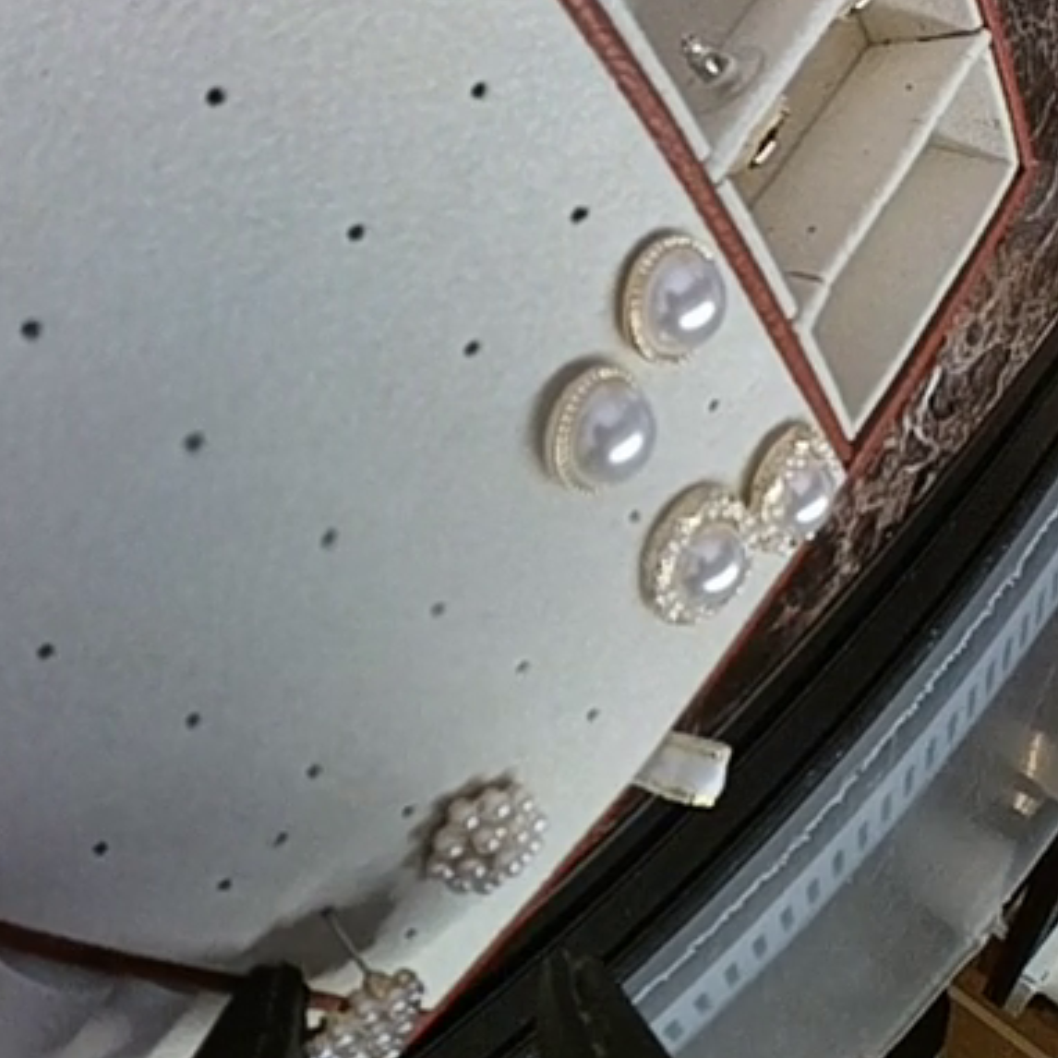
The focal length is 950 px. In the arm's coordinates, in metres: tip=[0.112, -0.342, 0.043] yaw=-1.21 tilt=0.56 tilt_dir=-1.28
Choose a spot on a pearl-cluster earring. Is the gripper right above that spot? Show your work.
Pearl-cluster earring: at (486, 843)
Where the gripper would land: (424, 1000)
Gap right in the picture ~ 0.011 m
Gap up in the picture ~ 0.015 m
Picture right, in the arm's axes = (cos(yaw), sin(yaw)) = (cos(-1.21), sin(-1.21)) = (0.353, -0.936)
Picture up, in the arm's axes = (-sin(yaw), cos(yaw)) = (0.936, 0.353)
Move = gap right * picture right + gap up * picture up = 0.011 * (0.353, -0.936) + 0.015 * (0.936, 0.353) = (0.018, -0.005) m
Target = tip + move = (0.112, -0.342) + (0.018, -0.005) = (0.130, -0.347) m
Length of the move = sqrt(0.018**2 + (-0.005)**2) = 0.019 m
Lined up (within 0.02 m)? 0.019 < 0.02, so yes
